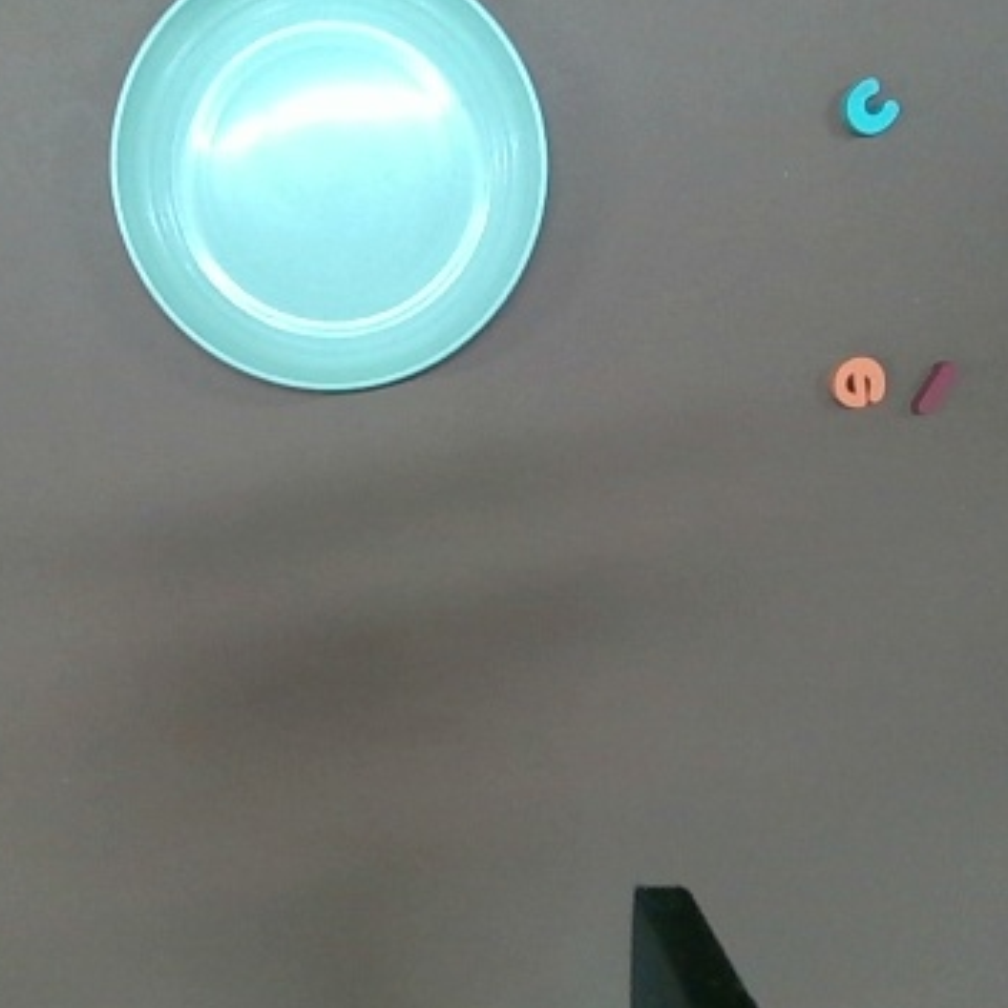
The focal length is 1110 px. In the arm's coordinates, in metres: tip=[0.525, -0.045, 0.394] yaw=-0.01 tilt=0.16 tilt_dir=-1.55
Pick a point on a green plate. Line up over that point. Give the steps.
Green plate: pixel (327, 156)
Going straight down, the gripper lands at: (352, 417)
Offset right in the image ≈ -0.008 m
Offset up in the image ≈ 0.125 m
Image right, in the arm's axes = (cos(yaw), sin(yaw)) = (cos(-0.01), sin(-0.01)) = (1.000, -0.010)
Image up, in the arm's axes = (-sin(yaw), cos(yaw)) = (0.010, 1.000)
Move = offset right × image right + offset up × image up = -0.008 × (1.000, -0.010) + 0.125 × (0.010, 1.000) = (-0.007, 0.125) m
Target = tip + move = (0.525, -0.045) + (-0.007, 0.125) = (0.518, 0.080) m
Distance to move = √((-0.007)² + 0.125²) = 0.125 m
Lined up before the move (within 0.02 m)? 0.125 ≥ 0.02, so no
